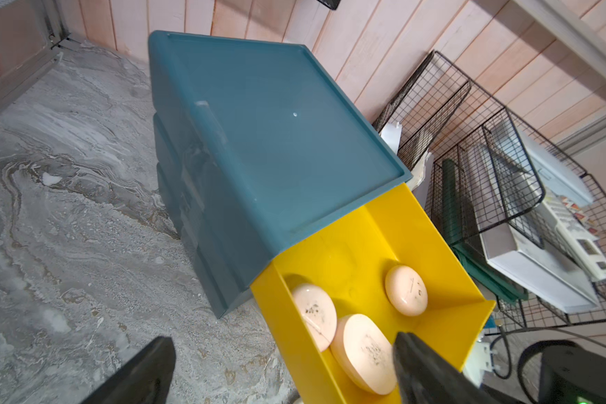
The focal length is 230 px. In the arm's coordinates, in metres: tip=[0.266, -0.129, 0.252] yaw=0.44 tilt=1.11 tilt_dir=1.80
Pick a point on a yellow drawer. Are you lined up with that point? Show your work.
Yellow drawer: at (385, 235)
Going straight down, the gripper lands at: (207, 367)
Error right in the image ≈ 0.166 m
Error up in the image ≈ 0.122 m
Image right, in the arm's axes = (cos(yaw), sin(yaw)) = (cos(0.44), sin(0.44)) = (0.905, 0.426)
Image up, in the arm's axes = (-sin(yaw), cos(yaw)) = (-0.426, 0.905)
Move = error right × image right + error up × image up = 0.166 × (0.905, 0.426) + 0.122 × (-0.426, 0.905) = (0.098, 0.181) m
Target = tip + move = (0.266, -0.129) + (0.098, 0.181) = (0.364, 0.052) m
Length of the move = √(0.098² + 0.181²) = 0.206 m
Lined up (within 0.02 m)? 0.206 ≥ 0.02, so no
